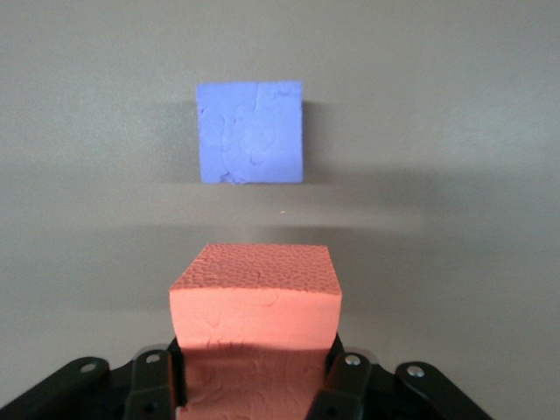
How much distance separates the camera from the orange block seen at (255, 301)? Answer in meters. 0.119 m
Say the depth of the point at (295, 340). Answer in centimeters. 12.2 cm
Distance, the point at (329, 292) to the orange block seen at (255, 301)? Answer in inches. 1.0 in
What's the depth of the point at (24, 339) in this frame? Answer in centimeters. 28.2 cm
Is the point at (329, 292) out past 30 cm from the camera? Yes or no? No
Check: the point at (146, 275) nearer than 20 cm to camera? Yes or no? No
